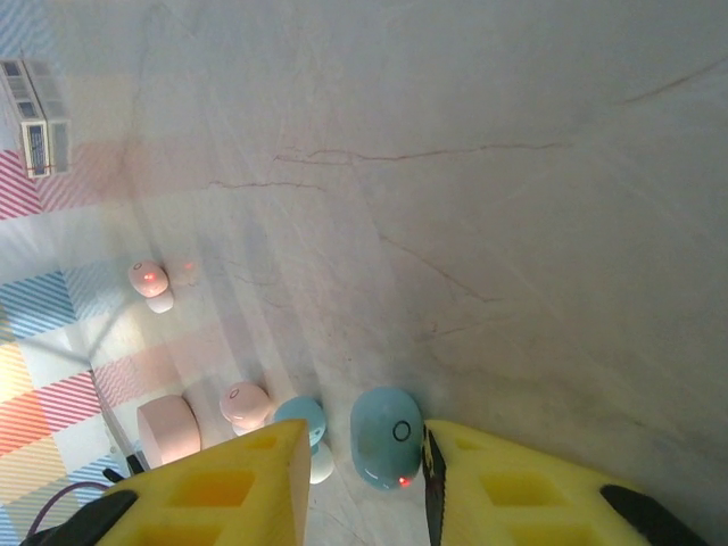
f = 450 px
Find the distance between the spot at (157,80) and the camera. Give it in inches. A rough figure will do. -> The depth is 6 in.
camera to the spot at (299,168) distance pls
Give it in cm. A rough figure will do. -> That's 11 cm.
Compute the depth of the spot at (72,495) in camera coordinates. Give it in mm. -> Somewhere near 749 mm.
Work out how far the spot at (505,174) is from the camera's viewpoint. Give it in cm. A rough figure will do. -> Its depth is about 7 cm.
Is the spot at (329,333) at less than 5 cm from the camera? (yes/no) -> no
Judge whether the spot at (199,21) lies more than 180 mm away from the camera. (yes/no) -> no
